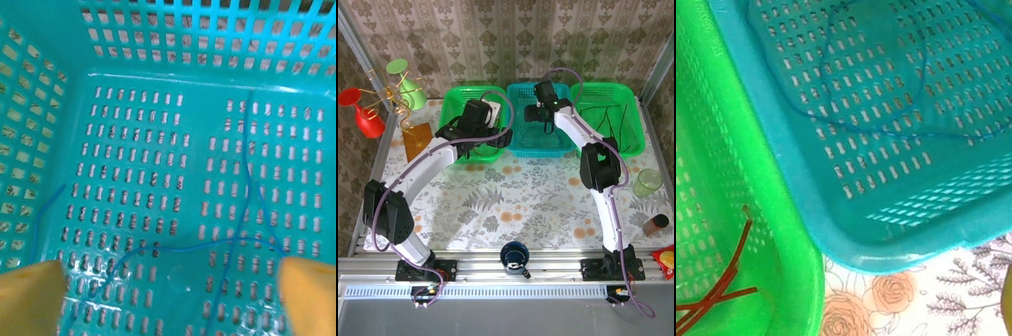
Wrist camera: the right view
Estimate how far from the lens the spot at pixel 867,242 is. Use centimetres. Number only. 20.5
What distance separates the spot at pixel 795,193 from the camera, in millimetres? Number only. 204
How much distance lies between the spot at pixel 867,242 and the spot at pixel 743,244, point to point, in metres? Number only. 0.082
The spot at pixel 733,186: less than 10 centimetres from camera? No.
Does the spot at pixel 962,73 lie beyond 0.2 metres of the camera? Yes.
